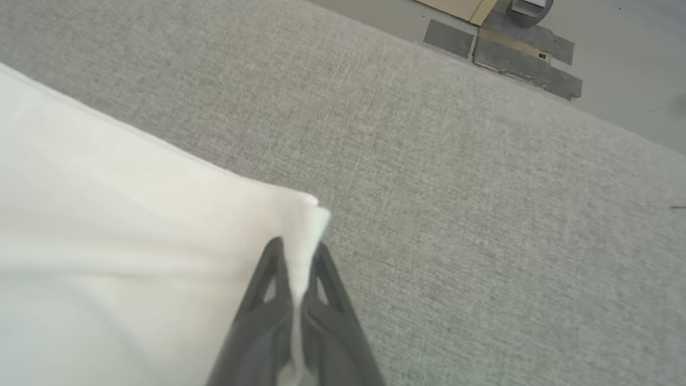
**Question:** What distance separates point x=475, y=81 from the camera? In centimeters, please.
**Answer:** Roughly 17.8 centimeters

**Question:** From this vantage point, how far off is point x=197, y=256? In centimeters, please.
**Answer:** Roughly 11.0 centimeters

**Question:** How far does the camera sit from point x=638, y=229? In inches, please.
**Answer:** Roughly 6.2 inches

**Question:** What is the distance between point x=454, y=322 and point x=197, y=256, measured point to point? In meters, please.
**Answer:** Roughly 0.076 meters

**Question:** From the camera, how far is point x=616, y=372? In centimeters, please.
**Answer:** Roughly 13.0 centimeters

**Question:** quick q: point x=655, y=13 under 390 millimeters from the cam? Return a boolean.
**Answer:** False

